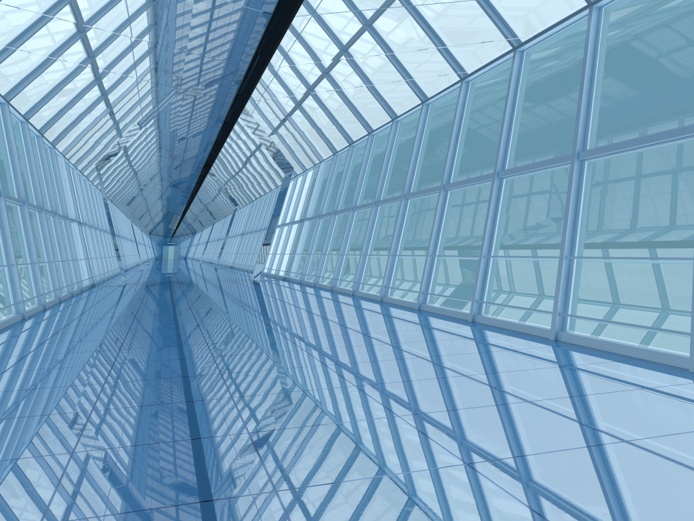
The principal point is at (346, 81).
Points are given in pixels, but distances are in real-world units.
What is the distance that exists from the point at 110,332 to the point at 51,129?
28.9ft

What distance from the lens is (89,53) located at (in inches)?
340

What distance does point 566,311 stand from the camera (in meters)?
6.94

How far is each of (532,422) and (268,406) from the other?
73.1 inches

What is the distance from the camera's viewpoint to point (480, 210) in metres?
36.4

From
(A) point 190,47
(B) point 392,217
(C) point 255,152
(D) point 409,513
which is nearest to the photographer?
(D) point 409,513

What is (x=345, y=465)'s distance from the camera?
303cm

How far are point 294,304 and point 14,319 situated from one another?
509 cm

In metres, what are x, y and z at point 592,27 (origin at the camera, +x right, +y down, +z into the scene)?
(3.57, -0.79, 8.34)

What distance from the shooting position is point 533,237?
127 feet

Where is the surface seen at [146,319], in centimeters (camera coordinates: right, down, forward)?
(-348, 411, 993)

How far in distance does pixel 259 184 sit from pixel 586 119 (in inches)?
843

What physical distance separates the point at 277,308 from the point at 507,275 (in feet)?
93.8

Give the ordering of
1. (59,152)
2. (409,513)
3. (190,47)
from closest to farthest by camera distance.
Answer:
(409,513), (190,47), (59,152)

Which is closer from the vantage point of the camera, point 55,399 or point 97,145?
point 55,399

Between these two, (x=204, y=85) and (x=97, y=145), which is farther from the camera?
(x=97, y=145)

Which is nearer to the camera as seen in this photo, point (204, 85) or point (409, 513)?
point (409, 513)

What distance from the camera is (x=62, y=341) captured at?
757 centimetres

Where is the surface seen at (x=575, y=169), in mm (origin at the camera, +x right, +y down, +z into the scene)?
(3000, 1153, 7547)

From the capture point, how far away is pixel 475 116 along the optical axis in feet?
133

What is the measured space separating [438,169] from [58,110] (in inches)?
1036

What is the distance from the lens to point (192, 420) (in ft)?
12.7

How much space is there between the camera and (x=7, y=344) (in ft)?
24.4
